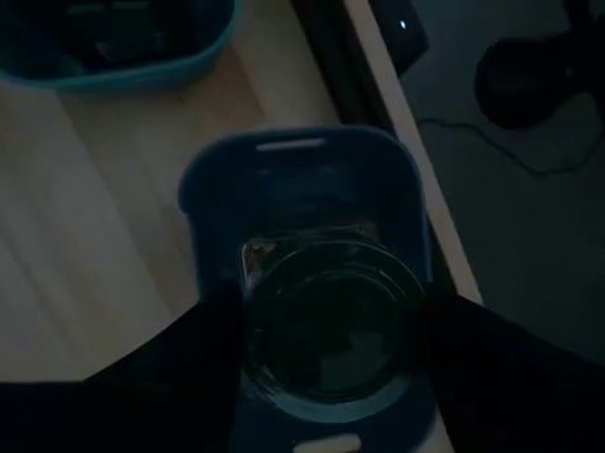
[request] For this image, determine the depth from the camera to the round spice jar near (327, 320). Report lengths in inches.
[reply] 3.7
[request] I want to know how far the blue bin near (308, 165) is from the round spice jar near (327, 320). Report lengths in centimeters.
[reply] 11.9
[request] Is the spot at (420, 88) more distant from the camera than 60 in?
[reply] No
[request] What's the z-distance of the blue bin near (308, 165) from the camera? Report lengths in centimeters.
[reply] 20.2
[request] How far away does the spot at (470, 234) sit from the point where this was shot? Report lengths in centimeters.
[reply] 116.6
